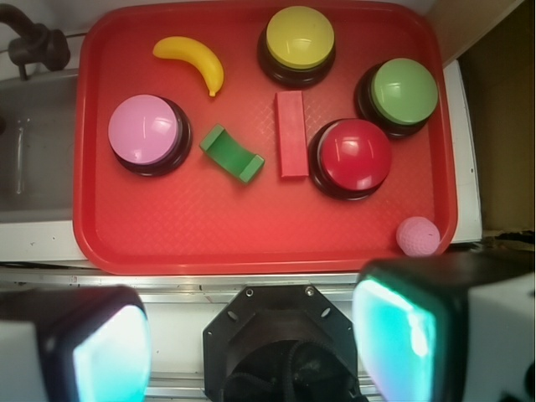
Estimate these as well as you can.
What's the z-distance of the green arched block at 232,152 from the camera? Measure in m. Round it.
0.28 m
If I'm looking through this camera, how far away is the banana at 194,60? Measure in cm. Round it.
29 cm
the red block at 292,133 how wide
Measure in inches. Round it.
1 in
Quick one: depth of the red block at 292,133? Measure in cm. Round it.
28 cm
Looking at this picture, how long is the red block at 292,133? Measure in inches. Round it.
4 in
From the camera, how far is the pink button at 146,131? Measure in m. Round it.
0.26 m
